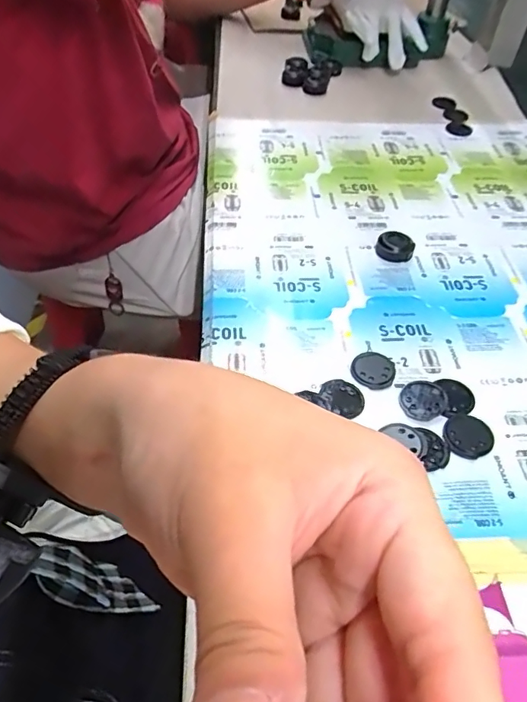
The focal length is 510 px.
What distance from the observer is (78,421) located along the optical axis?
0.483ft

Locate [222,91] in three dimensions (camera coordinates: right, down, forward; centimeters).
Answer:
(-5.1, -32.2, 63.4)

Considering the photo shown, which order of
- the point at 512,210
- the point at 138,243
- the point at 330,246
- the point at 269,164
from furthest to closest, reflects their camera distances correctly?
1. the point at 138,243
2. the point at 269,164
3. the point at 512,210
4. the point at 330,246

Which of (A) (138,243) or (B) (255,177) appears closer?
(B) (255,177)

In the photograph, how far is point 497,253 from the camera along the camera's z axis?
0.434 m

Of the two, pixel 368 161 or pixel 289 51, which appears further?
pixel 289 51

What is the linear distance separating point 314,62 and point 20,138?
403 millimetres

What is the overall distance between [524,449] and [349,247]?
211 millimetres

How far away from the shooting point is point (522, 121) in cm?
59.8

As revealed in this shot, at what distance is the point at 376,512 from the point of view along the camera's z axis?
101mm

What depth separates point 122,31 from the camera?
0.543 meters

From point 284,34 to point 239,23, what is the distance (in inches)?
2.79

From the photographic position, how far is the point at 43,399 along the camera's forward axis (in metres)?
0.165

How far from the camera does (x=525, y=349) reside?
365 millimetres

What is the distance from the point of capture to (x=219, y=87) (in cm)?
62.9

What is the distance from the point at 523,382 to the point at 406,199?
22.2cm

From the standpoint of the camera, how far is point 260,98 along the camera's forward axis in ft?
2.055

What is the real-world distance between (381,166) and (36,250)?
18.54 inches

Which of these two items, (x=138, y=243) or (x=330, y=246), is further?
(x=138, y=243)

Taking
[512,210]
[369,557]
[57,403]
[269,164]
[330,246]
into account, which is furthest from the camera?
[269,164]

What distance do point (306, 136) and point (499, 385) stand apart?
1.166 feet

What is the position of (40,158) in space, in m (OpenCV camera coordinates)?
(-0.276, -0.238, 0.631)

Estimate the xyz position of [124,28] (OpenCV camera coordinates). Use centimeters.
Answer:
(-14.8, -34.4, 54.3)
